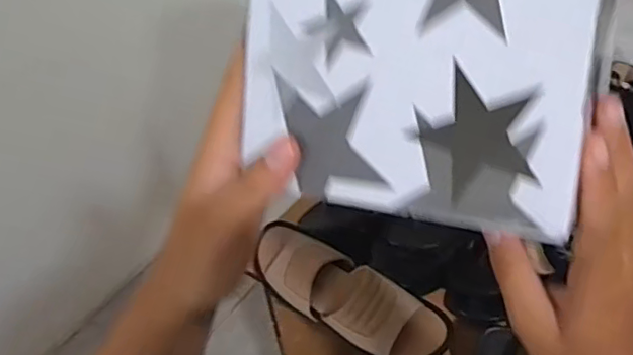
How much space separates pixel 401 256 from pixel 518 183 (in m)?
0.66

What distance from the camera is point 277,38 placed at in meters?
0.26

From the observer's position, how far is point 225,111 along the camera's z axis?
0.27 m

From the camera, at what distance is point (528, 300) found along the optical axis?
27.0cm

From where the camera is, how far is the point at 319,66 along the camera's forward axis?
0.25 meters

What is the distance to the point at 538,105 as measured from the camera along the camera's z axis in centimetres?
20.7

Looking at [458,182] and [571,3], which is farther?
[458,182]

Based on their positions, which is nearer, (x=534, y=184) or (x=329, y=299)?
(x=534, y=184)

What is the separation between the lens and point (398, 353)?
77.4cm

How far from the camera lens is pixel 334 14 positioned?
9.62 inches

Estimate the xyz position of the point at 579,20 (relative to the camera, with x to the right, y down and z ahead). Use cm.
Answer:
(9.2, -5.5, 19.7)

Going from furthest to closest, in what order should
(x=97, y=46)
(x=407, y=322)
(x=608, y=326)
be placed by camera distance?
(x=97, y=46)
(x=407, y=322)
(x=608, y=326)

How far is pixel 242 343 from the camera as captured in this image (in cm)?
166.7

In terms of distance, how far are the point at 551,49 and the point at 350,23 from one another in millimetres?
81

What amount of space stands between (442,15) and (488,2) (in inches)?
0.72

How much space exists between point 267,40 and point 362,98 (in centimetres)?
5.0

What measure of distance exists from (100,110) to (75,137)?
75mm

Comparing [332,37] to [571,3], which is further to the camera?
[332,37]

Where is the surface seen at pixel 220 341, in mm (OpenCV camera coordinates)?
(-255, 447, 1657)

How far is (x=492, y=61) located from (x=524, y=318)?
12.9 centimetres

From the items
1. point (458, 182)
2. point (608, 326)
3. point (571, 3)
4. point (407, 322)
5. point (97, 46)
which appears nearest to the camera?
point (571, 3)

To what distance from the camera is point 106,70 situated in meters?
1.32

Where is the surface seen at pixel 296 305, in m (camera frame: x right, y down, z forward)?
(-0.026, 0.184, 0.855)
